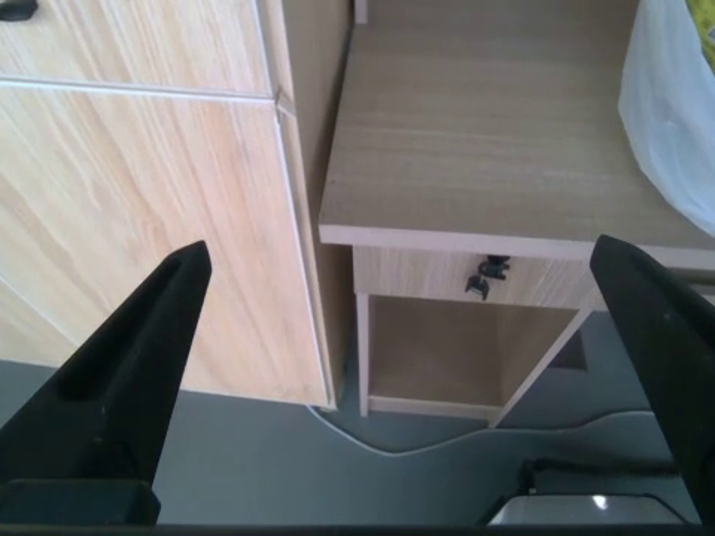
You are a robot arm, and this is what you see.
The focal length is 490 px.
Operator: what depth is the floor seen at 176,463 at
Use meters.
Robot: roughly 0.998 m
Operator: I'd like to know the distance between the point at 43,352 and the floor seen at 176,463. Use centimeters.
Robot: roughly 33.4 cm
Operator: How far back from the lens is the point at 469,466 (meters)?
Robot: roughly 0.986 m
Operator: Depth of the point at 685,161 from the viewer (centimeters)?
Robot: roughly 40.5 cm
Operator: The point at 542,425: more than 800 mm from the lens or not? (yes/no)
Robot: yes
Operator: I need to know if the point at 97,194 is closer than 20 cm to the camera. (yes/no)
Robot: no
